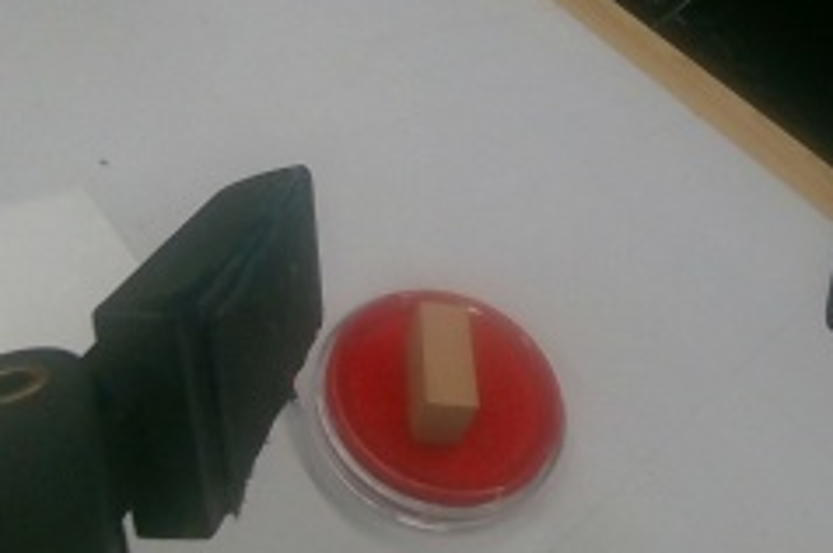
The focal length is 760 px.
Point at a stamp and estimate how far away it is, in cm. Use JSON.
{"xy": [442, 369], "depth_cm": 21.3}
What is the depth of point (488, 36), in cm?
44.1
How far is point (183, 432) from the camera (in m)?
0.065
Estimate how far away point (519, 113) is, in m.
0.392
